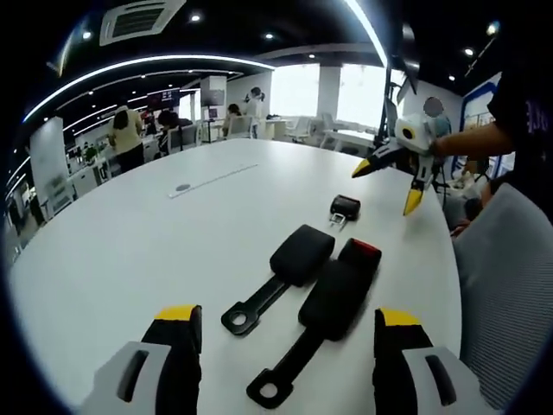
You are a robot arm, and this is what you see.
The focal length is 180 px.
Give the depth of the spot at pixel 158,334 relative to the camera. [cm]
6.0 cm.

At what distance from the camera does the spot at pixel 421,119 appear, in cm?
21.3 cm.

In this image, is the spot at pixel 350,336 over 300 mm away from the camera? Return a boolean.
False

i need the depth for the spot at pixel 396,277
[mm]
197 mm.

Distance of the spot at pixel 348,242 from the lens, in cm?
21.8 cm.

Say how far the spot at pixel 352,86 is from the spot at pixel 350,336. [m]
4.356 m.

